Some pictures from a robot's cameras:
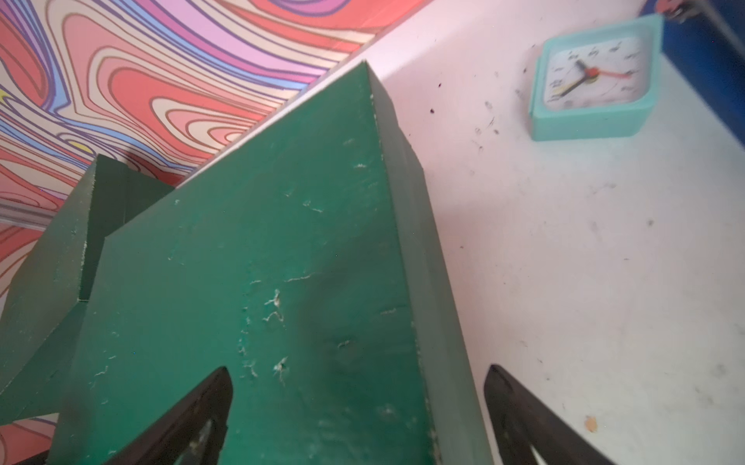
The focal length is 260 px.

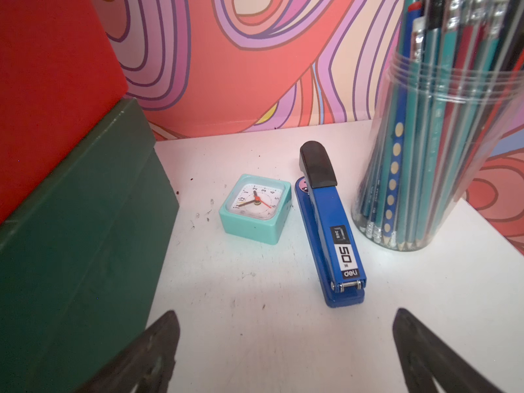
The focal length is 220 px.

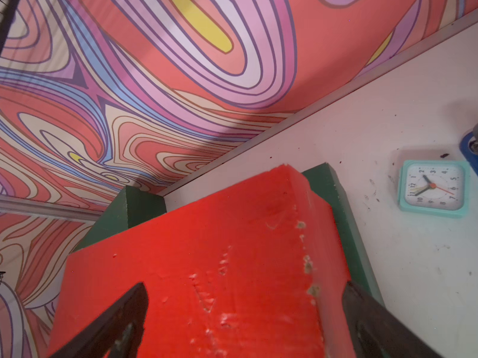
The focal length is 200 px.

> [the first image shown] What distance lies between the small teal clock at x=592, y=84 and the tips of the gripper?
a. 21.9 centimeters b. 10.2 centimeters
a
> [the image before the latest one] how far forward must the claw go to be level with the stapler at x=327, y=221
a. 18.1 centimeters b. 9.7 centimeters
b
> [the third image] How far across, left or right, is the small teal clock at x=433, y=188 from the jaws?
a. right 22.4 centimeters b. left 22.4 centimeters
a
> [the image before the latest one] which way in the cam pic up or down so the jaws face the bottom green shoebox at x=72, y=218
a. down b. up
b
